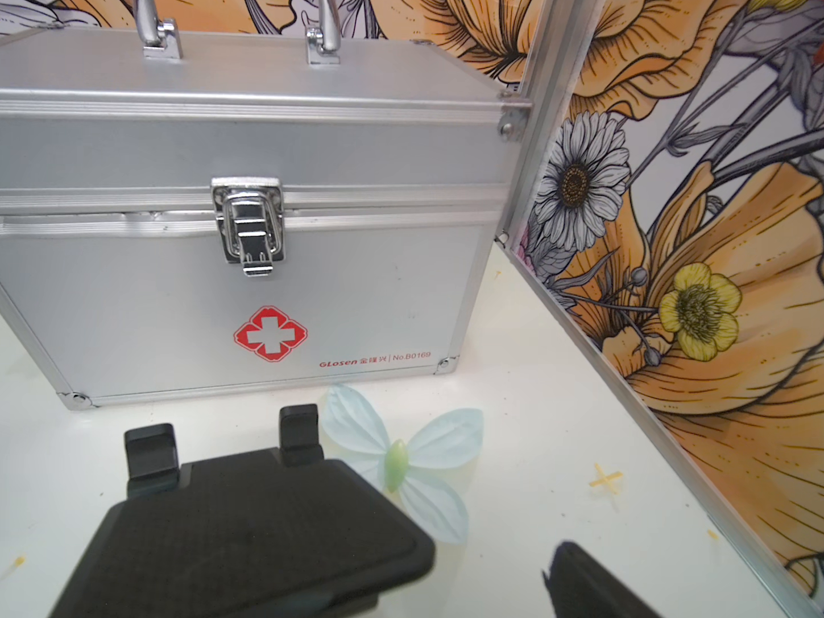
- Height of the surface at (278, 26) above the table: 15.3 centimetres
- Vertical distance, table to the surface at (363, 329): 4.2 centimetres
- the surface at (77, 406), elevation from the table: 0.0 centimetres
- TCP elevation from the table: 9.8 centimetres
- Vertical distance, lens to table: 19.9 centimetres
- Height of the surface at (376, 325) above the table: 4.5 centimetres
